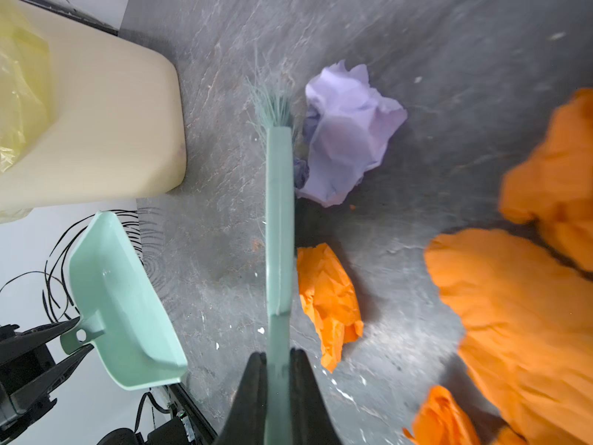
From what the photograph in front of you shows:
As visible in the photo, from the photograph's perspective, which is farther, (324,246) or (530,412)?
(324,246)

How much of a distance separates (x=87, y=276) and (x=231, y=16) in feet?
0.950

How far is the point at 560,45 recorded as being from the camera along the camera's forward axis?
9.8 centimetres

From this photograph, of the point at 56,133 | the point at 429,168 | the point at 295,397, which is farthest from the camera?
the point at 56,133

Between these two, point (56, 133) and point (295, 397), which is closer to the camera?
point (295, 397)

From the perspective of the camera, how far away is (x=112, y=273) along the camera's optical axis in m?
0.246

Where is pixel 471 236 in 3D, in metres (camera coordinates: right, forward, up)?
(0.077, 0.118, -0.006)

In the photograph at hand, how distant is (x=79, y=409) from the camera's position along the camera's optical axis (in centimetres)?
54.2

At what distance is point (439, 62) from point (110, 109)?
311 millimetres

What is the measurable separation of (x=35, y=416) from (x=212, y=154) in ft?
1.054

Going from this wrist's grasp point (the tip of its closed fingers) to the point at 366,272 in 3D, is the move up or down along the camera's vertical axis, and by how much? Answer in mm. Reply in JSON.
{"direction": "up", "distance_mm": 21}

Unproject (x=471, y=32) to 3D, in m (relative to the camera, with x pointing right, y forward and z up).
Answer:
(0.075, 0.114, 0.077)

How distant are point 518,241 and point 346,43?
0.133m

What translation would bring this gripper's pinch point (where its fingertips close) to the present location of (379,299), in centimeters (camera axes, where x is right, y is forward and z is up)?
(5.9, 6.3, 0.6)

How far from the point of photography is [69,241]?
53.4cm

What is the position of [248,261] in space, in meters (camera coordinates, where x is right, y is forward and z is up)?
(-0.051, 0.255, -0.038)

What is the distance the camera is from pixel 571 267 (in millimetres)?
101

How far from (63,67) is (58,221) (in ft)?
1.477

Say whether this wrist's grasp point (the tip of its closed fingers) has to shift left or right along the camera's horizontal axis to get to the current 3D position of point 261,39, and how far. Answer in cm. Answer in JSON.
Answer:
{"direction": "left", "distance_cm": 2.2}

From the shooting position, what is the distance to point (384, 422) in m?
0.164

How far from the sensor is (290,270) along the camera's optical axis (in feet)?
0.287

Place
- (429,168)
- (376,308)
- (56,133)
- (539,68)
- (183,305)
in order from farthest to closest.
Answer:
(183,305), (56,133), (376,308), (429,168), (539,68)

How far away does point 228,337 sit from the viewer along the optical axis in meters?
0.302

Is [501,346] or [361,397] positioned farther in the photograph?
[361,397]

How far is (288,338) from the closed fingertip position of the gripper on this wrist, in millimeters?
18

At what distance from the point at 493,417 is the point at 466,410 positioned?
1.0cm

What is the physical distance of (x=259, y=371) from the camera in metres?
0.079
